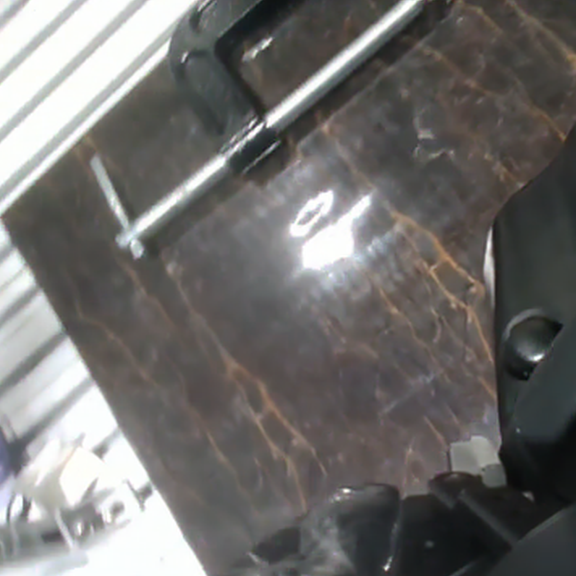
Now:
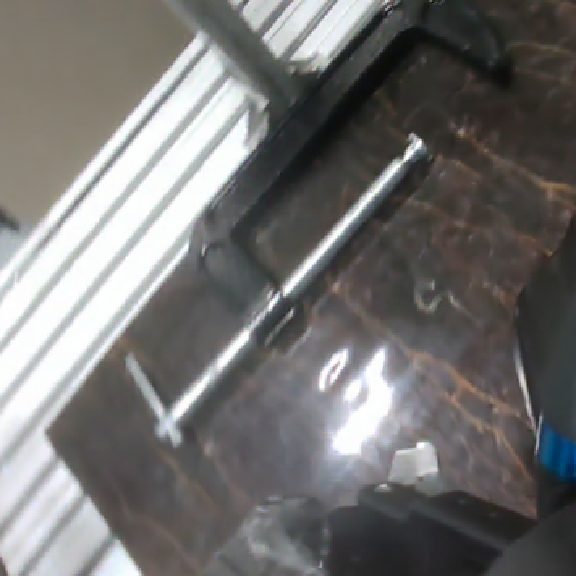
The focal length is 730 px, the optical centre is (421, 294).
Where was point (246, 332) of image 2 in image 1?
[223, 157]
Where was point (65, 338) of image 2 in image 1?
[27, 122]
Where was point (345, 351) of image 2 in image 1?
[326, 198]
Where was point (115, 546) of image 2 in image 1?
[66, 341]
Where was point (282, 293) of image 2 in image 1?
[265, 123]
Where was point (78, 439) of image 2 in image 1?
[34, 231]
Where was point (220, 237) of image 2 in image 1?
[204, 45]
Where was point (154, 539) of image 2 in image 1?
[106, 349]
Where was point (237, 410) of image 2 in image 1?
[204, 236]
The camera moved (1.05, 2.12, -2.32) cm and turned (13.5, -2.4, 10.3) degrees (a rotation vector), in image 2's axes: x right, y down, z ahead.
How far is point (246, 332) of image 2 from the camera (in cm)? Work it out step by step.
Same point in image 1: (223, 157)
Lens distortion: small
With the camera's turn undone = (223, 157) rotated by (-13.5, 2.4, -10.3) degrees = (252, 364)
Shift in y = 364 - 332 = 32 px
Pixels from centre = 364 - 294 = 70 px
Depth = (focal length × move down - pixels from centre × move ahead) / shift = (730 × 2.12 - 70 × (-2.32)) / 32 = (1547.6 - (-162.4)) / 32 = 1710 / 32 = 53.4 cm
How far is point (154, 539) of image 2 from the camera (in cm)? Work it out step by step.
Same point in image 1: (106, 349)
Lens distortion: small
With the camera's turn undone = (106, 349) rotated by (-13.5, 2.4, -10.3) degrees = (156, 581)
Shift in y = 581 - 539 = 42 px
Pixels from centre = 581 - 294 = 287 px
Depth = (focal length × move down - pixels from centre × move ahead) / shift = (730 × 2.12 - 287 × (-2.32)) / 42 = (1547.6 - (-665.84)) / 42 = 2213.44 / 42 = 52.7 cm
